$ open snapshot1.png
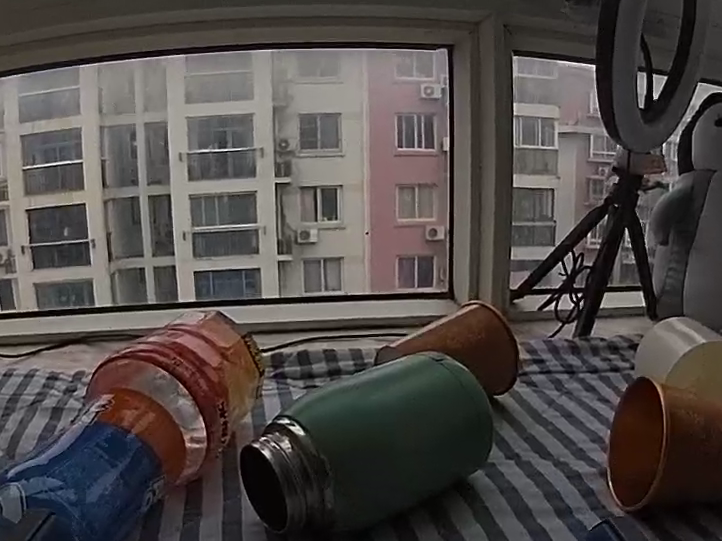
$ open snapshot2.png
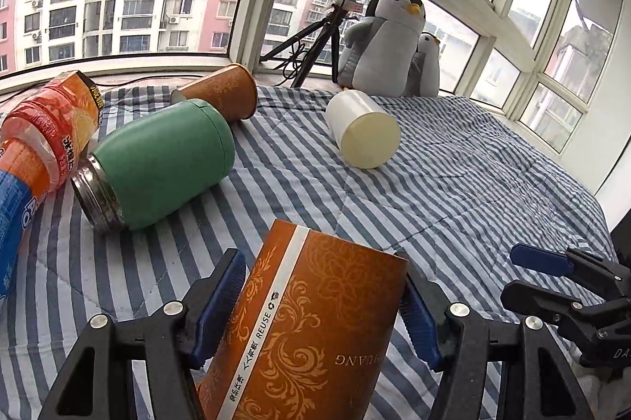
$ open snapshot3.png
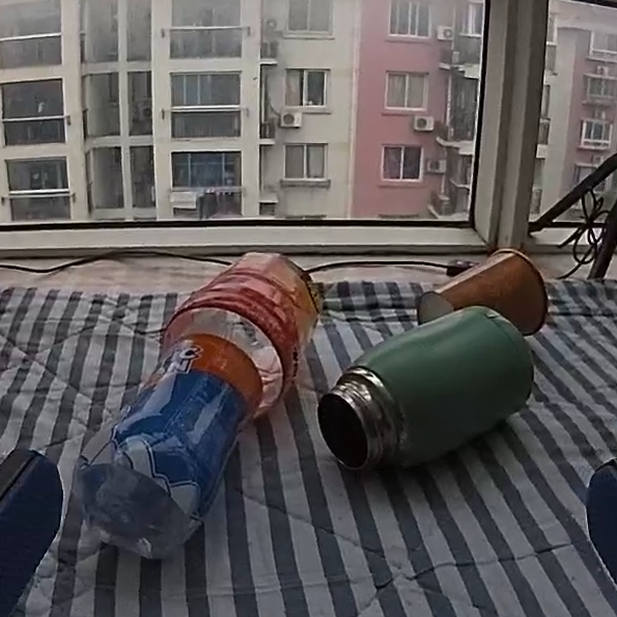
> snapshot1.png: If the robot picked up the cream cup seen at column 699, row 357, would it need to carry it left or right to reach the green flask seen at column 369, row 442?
Left
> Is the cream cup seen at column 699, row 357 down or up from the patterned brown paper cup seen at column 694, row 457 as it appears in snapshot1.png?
Up
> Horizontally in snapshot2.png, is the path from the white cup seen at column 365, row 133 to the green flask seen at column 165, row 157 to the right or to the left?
Left
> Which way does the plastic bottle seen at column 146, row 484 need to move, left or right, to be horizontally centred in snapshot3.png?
Right
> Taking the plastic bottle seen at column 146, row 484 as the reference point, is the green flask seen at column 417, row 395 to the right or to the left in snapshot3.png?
Right
